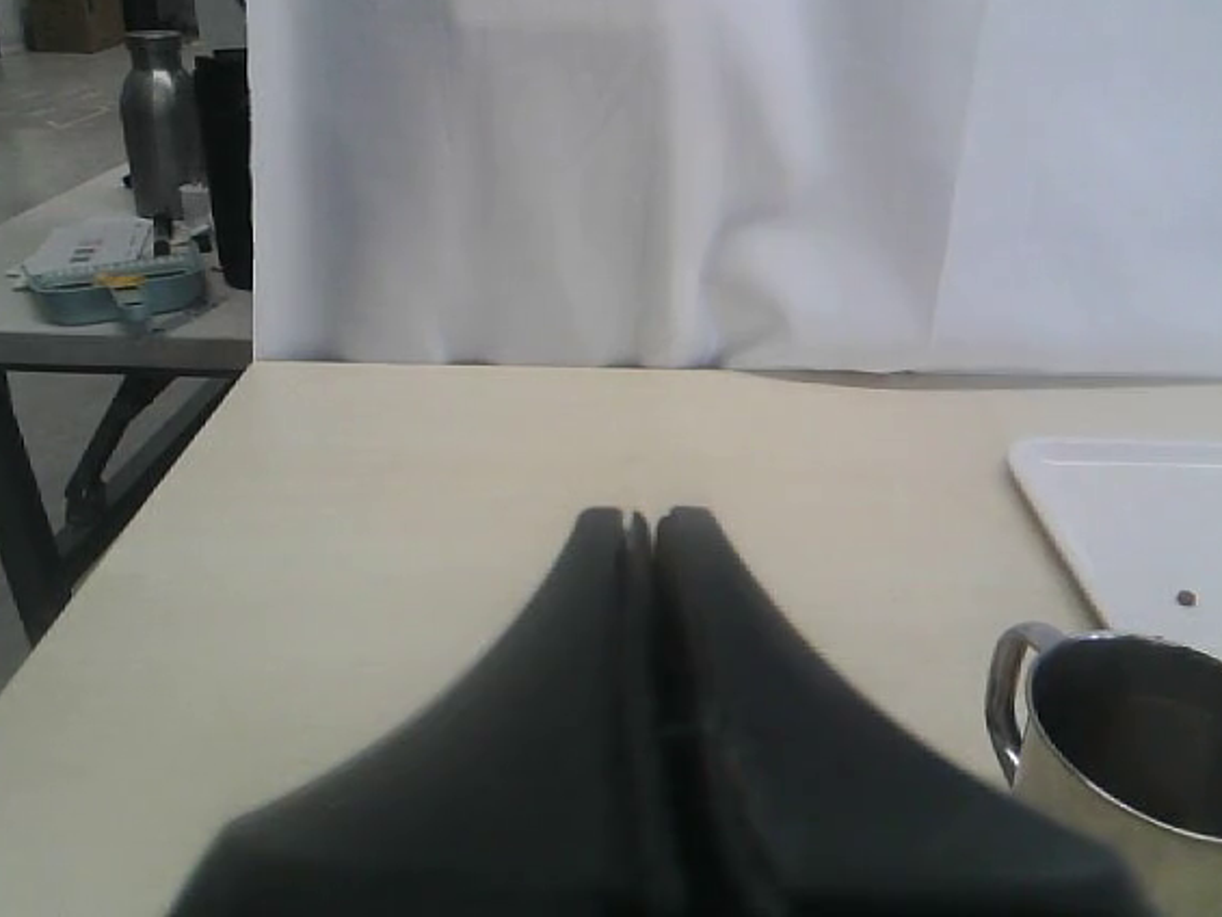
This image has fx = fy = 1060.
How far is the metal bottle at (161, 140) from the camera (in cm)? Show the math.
Physical size ≈ 18.0 cm
Edge pixels: (148, 30), (171, 215)
Size in pixels = √((171 - 148)² + (215 - 30)²) = 186 px
Distance = focal length × physical size / size in pixels = 1060 × 18.0 / 186 = 102.6 cm
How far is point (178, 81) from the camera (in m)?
1.026
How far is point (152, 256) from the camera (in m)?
0.932
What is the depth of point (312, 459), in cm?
61.2
